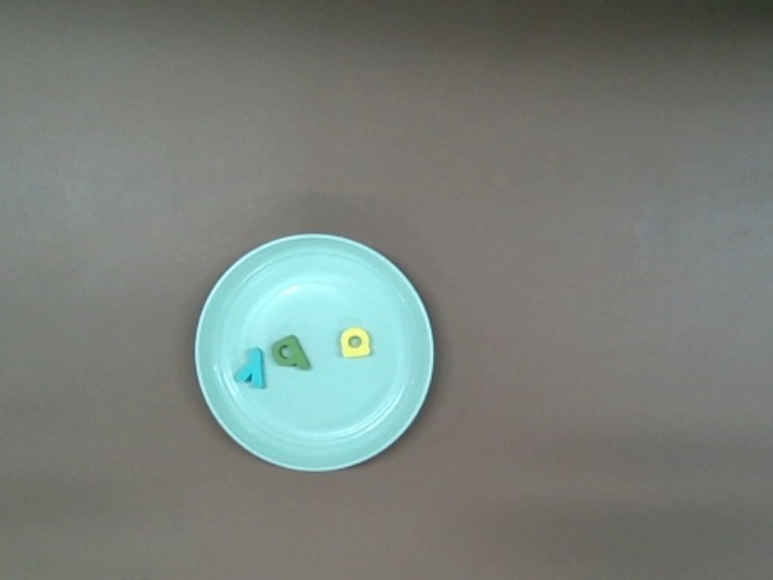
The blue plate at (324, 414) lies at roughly 0.563 m from the camera.
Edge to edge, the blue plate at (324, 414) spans 0.199 m.
